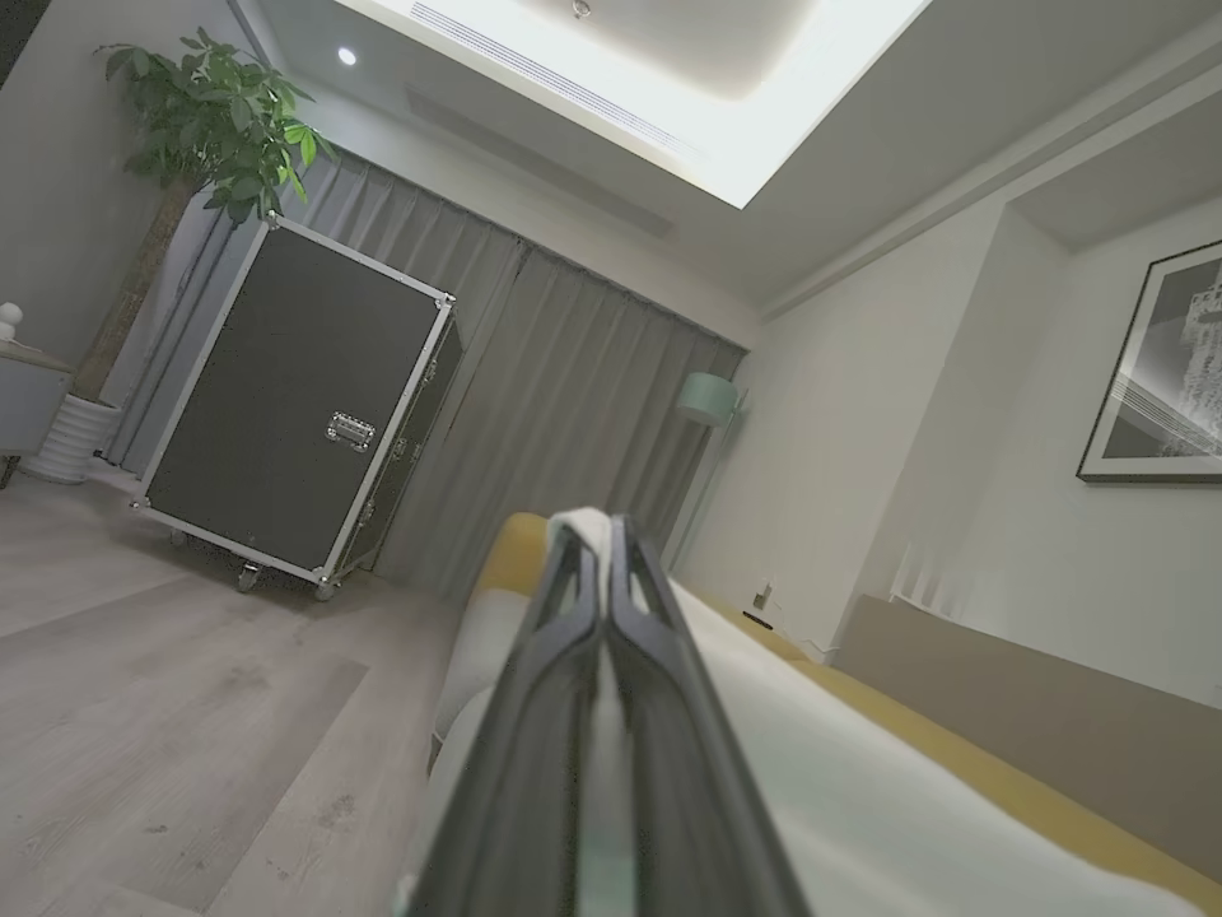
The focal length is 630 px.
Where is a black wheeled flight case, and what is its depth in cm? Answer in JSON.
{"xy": [301, 408], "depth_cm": 220.3}
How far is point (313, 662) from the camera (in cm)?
188.5
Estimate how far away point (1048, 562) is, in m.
1.511
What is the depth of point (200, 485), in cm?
215.7
